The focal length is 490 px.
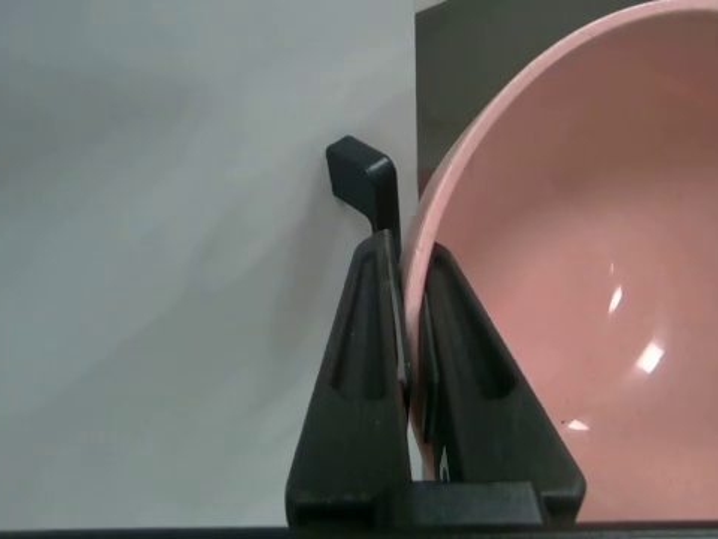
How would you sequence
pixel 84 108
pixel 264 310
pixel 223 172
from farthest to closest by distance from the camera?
1. pixel 264 310
2. pixel 223 172
3. pixel 84 108

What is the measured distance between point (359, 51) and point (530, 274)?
78 mm

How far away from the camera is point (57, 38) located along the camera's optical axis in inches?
2.96

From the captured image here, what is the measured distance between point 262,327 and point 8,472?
0.070 metres

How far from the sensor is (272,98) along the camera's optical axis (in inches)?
4.28

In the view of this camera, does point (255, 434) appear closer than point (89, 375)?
No

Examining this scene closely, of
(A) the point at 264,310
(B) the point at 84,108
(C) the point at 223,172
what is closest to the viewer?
(B) the point at 84,108

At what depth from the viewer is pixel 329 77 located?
117 mm

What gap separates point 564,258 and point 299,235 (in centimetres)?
7.9

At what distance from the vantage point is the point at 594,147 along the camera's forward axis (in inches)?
5.10

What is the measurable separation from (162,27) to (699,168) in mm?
140

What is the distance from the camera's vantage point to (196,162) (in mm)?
103

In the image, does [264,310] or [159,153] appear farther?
[264,310]

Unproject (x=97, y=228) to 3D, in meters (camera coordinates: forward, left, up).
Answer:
(0.096, 0.051, 0.008)

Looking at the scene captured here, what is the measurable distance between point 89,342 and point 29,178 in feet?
0.133

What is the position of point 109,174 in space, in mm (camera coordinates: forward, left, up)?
(92, 47, 18)

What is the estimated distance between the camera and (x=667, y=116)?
0.125 metres

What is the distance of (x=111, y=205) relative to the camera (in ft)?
0.313

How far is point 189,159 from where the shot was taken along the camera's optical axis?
10.2 cm

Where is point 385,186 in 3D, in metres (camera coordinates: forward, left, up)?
(0.116, -0.006, 0.019)

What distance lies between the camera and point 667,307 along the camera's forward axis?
5.84 inches

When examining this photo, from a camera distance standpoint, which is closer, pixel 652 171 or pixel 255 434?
pixel 652 171
